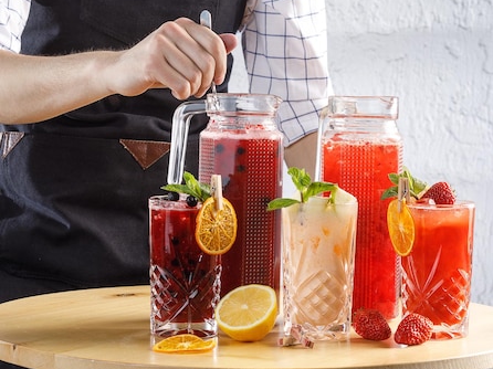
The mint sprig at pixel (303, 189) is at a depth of five feet.
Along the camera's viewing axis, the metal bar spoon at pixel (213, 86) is six feet out.
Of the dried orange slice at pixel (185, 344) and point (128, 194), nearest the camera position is the dried orange slice at pixel (185, 344).
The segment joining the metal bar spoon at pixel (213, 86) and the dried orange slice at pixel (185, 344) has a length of one foot.
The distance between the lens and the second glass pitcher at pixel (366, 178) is six feet.
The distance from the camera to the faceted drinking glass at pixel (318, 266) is five feet.
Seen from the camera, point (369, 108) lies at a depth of six feet.
